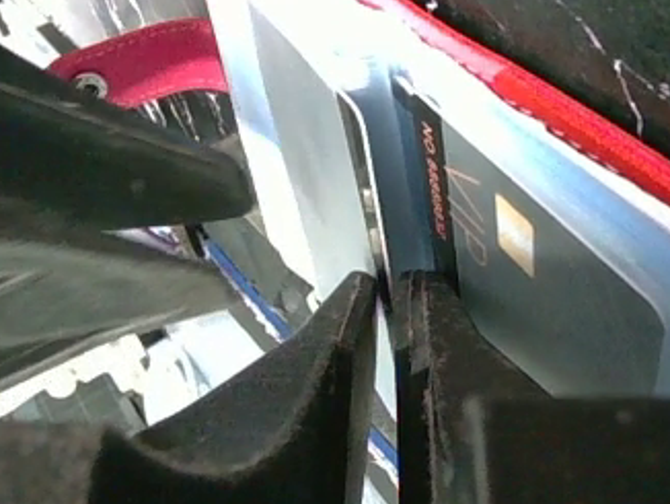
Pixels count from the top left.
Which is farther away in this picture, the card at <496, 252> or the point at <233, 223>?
The point at <233, 223> is further away.
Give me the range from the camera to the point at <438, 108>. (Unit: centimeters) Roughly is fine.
12 cm or so.
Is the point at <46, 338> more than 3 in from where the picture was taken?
yes
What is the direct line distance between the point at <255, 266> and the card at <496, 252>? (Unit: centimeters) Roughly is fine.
About 22 cm apart.
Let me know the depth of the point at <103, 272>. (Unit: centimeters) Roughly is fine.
16 cm or so.
